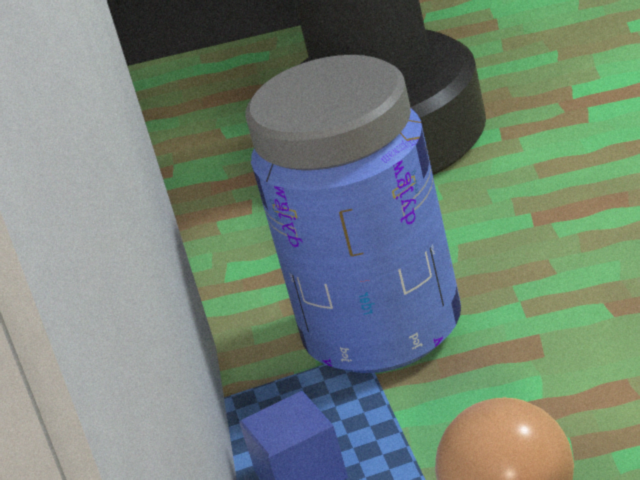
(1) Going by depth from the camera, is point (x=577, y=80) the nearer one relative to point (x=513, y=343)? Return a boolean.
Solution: False
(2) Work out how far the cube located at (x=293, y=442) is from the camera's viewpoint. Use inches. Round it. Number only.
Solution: 23
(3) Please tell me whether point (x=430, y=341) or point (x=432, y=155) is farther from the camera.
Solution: point (x=432, y=155)
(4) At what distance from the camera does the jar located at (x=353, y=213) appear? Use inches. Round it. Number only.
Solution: 24
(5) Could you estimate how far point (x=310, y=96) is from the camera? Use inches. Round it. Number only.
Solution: 24
